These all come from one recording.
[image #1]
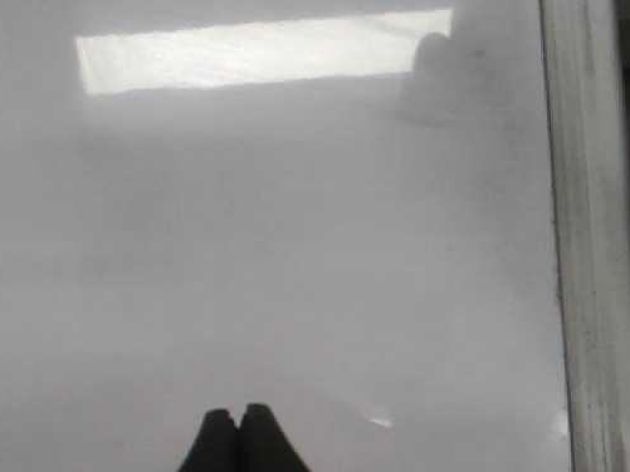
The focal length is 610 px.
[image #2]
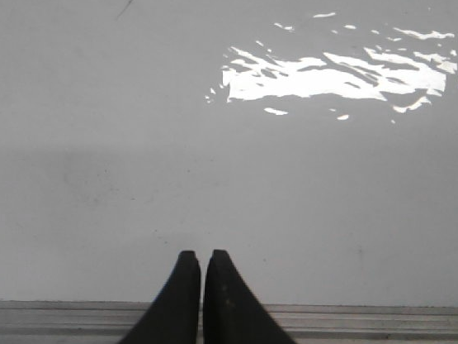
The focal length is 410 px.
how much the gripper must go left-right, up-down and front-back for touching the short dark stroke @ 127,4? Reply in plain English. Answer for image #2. Reaching the short dark stroke @ 127,4 means the fingers travel 1.3 in left, 2.9 in up and 4.3 in forward.
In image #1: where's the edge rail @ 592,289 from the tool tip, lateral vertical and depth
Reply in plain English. Using the gripper's own axes, the move from the fingertips to the edge rail @ 592,289 is 3.8 in right, 0.4 in up and 2.3 in forward.
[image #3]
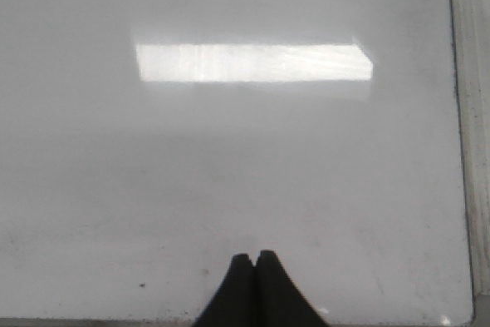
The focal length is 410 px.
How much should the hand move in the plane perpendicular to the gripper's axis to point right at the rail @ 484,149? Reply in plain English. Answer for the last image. The in-plane displacement between the gripper axis and the rail @ 484,149 amounts to 3.5 in right and 0.9 in up.
